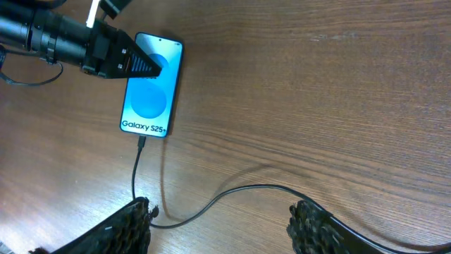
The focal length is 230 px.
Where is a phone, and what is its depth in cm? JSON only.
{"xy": [149, 98], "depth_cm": 36.7}
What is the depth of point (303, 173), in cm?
28.0
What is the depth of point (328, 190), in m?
0.265
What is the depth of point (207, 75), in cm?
35.6
